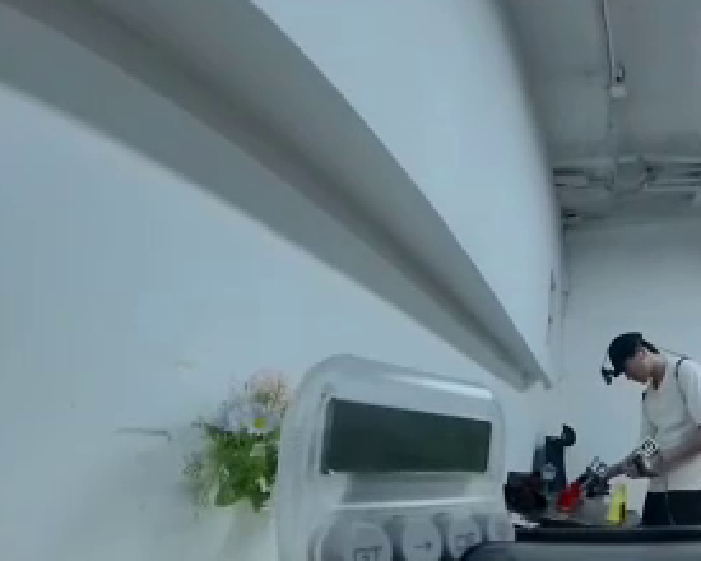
Looking at this photo, is point [398, 393] or point [195, 269] farther from where the picture was taken? Tell me briefly.
Answer:
Point [195, 269].
Looking at this photo, is point [498, 90] or point [674, 271] farther from where the picture was taken? Tell me briefly.
Answer:
Point [674, 271].
Looking at this photo, is point [475, 279] or point [57, 284] farther from where the picture was taken? Tell me briefly.
Answer:
Point [475, 279].
What's the camera depth reading for point [569, 289]? Answer in a sentence.
Answer:
The camera is 315.7 cm from point [569, 289].
how far away is point [674, 271] from point [498, 90]
Tell me briefly.
Answer:
Close to 258.7 cm.
